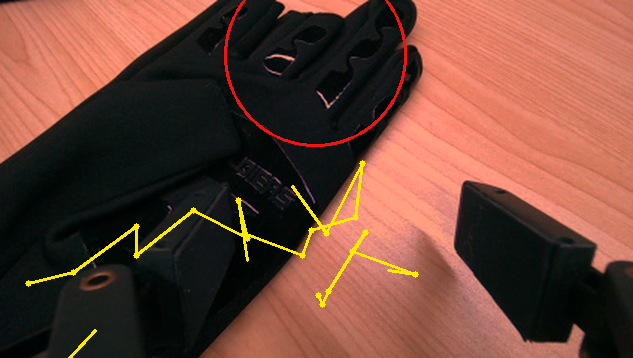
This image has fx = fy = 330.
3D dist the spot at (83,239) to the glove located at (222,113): 2.5in
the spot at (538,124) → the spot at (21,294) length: 7.5in
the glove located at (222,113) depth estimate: 4.9in
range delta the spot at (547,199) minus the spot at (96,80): -0.9in
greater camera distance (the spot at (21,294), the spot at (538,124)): The spot at (538,124)
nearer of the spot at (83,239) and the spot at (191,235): The spot at (191,235)
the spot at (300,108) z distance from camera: 5.0in
